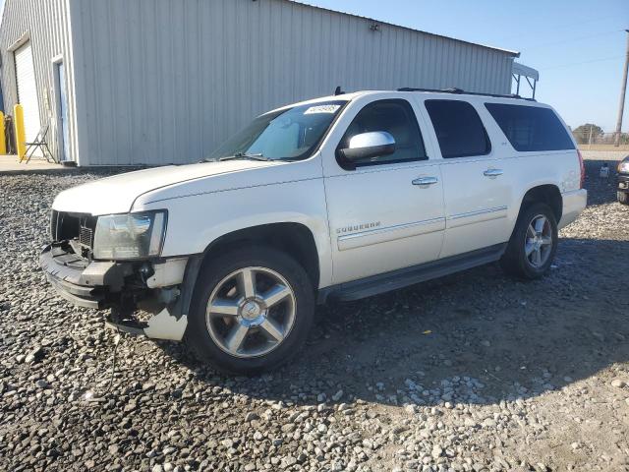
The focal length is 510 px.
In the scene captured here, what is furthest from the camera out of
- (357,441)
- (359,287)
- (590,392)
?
(359,287)

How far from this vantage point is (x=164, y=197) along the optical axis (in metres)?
2.92

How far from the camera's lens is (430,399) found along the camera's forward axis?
3.05 m

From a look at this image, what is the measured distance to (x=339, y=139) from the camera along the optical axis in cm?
369

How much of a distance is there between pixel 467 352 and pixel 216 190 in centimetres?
212

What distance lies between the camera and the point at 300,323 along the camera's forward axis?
134 inches

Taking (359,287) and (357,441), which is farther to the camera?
(359,287)

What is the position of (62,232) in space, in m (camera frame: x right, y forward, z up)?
(-1.78, 3.58, 0.02)

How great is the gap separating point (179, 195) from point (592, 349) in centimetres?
311

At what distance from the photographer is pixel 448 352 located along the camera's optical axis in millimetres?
3658

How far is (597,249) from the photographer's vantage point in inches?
269

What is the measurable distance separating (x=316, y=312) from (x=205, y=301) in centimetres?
156

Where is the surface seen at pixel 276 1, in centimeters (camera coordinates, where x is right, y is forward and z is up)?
(-93, 1246, 576)

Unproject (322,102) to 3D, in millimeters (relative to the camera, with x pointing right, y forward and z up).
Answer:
(69, 4168, 1094)

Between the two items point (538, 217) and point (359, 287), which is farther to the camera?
point (538, 217)

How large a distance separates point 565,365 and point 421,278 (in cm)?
119

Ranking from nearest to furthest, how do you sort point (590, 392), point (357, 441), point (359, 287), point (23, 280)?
point (357, 441), point (590, 392), point (359, 287), point (23, 280)

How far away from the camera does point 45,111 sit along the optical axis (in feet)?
44.1

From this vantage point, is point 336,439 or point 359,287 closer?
point 336,439

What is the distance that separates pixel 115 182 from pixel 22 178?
8484 mm

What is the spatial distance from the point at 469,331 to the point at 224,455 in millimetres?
2264

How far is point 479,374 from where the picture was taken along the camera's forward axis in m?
3.35

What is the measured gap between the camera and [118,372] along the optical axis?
3359 millimetres
